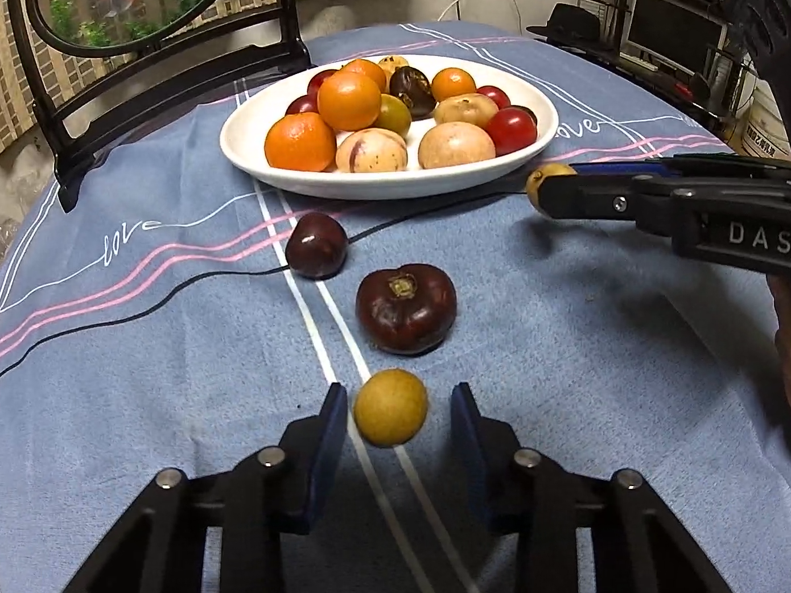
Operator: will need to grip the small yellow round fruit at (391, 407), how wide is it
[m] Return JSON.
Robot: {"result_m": 0.025}
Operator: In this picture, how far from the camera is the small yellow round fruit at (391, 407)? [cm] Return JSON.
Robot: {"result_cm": 11.0}
